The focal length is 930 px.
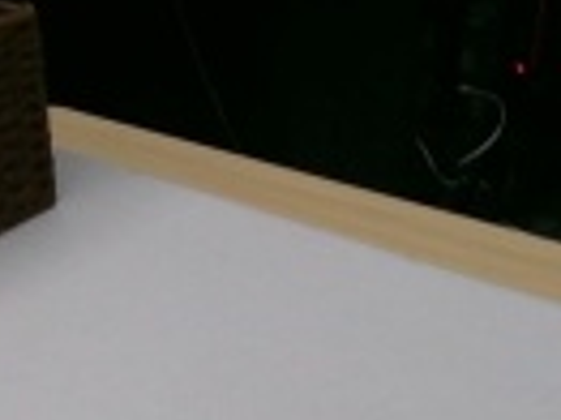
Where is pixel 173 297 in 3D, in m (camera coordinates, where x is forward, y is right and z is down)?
(0.472, -0.055, 0.044)

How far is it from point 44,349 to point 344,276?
0.523ft

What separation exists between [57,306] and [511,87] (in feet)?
4.954

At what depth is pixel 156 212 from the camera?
22.08 inches

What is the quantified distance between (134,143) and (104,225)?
0.176m

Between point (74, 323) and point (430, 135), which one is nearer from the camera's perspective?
point (74, 323)

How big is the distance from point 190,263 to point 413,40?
1143mm

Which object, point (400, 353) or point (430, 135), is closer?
point (400, 353)

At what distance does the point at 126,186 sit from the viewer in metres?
0.594

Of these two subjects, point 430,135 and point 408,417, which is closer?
point 408,417

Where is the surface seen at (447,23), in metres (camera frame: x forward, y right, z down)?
(1.792, 0.284, -0.326)

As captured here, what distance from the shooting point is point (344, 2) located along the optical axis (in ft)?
5.256

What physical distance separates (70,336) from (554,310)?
0.752 ft

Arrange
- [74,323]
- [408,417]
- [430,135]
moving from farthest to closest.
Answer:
[430,135], [74,323], [408,417]

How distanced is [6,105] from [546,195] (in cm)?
150.9

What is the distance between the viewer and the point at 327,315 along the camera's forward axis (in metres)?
0.460

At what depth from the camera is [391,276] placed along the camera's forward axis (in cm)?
49.3

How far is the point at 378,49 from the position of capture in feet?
5.266

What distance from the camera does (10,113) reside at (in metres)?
0.521

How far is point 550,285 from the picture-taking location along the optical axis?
0.523m

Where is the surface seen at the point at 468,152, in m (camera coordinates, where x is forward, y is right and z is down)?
(1.838, 0.336, -0.101)

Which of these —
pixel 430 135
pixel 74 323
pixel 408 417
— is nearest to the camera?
pixel 408 417

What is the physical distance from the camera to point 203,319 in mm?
456
